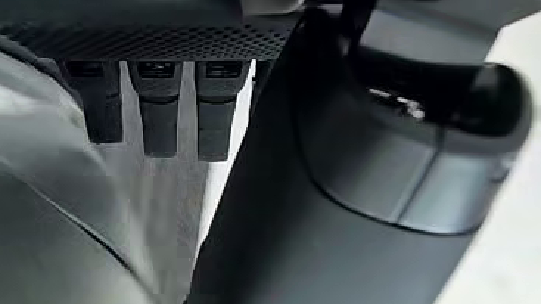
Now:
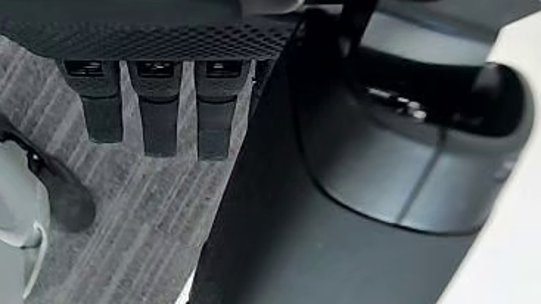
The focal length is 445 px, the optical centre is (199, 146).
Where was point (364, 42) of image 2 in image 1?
on the gripper
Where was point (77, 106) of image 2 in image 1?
hidden
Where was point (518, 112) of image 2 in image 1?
on the gripper
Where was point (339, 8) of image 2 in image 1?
on the gripper
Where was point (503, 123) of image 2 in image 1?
on the gripper
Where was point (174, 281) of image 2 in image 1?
hidden
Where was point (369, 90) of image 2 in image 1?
on the gripper
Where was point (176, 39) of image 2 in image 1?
on the gripper
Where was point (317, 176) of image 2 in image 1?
on the gripper
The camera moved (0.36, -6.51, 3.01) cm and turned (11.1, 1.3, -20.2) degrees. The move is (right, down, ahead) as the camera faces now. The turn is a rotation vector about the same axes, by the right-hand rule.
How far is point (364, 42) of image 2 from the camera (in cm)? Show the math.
In image 1: it moves with the camera, so can't triangulate
Depth by eye ~ 6.1 cm
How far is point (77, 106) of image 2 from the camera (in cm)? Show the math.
In image 1: hidden, so can't triangulate
Depth by eye ~ 53.3 cm
